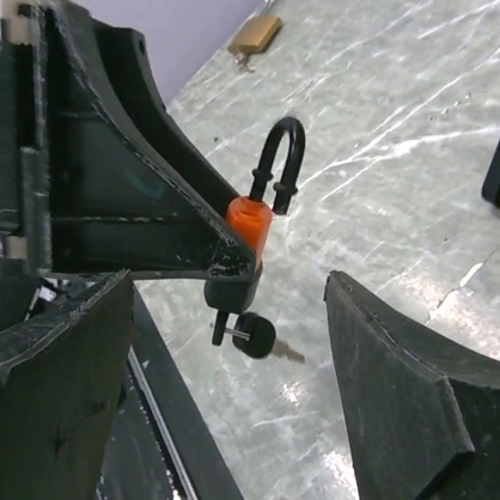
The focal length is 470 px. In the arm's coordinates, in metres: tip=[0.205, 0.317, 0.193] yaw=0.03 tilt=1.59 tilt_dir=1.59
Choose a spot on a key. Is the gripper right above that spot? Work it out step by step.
Key: at (256, 334)
Where the gripper would land: (429, 429)
Offset right in the image ≈ -0.048 m
Offset up in the image ≈ 0.031 m
Image right, in the arm's axes = (cos(yaw), sin(yaw)) = (cos(0.03), sin(0.03)) = (1.000, 0.030)
Image up, in the arm's axes = (-sin(yaw), cos(yaw)) = (-0.030, 1.000)
Move = offset right × image right + offset up × image up = -0.048 × (1.000, 0.030) + 0.031 × (-0.030, 1.000) = (-0.049, 0.030) m
Target = tip + move = (0.205, 0.317) + (-0.049, 0.030) = (0.156, 0.347) m
Length of the move = √((-0.049)² + 0.030²) = 0.057 m
Lined up (within 0.02 m)? 0.057 ≥ 0.02, so no
